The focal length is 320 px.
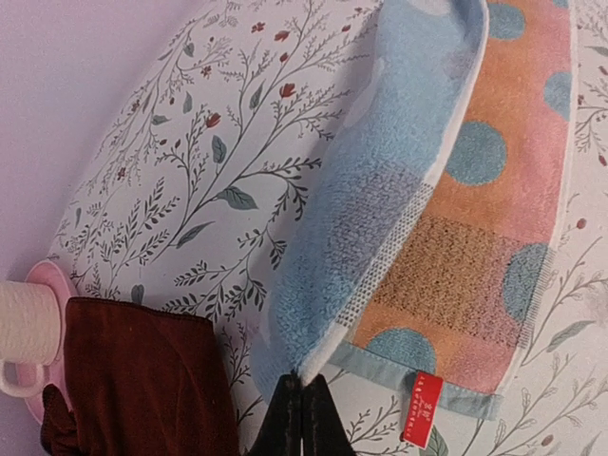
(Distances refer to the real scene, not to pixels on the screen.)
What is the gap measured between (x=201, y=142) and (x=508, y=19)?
0.930ft

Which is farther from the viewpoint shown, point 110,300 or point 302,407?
point 110,300

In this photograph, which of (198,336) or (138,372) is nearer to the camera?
(198,336)

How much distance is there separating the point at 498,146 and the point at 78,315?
362mm

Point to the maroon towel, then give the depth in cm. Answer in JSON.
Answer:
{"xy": [142, 380], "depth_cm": 22.4}

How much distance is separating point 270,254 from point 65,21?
357 millimetres

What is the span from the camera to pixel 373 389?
6.60 inches

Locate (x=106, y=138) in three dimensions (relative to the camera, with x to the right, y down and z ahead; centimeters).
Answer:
(-24.5, -10.7, 35.0)

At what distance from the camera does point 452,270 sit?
17.0cm

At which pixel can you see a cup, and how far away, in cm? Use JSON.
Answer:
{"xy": [27, 332], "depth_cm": 24.3}

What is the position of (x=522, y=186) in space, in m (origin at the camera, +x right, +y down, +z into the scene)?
(0.134, -0.022, 0.163)

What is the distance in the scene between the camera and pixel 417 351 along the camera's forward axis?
0.541 ft

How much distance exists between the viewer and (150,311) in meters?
0.224

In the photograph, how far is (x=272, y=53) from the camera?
0.272 m

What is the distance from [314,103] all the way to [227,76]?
0.108 meters

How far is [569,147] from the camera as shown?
0.509 feet

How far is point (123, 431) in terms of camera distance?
21.8 cm

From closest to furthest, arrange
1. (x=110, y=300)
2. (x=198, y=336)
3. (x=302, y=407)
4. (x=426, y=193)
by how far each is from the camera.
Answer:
(x=302, y=407) → (x=426, y=193) → (x=198, y=336) → (x=110, y=300)

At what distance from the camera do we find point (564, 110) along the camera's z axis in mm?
161
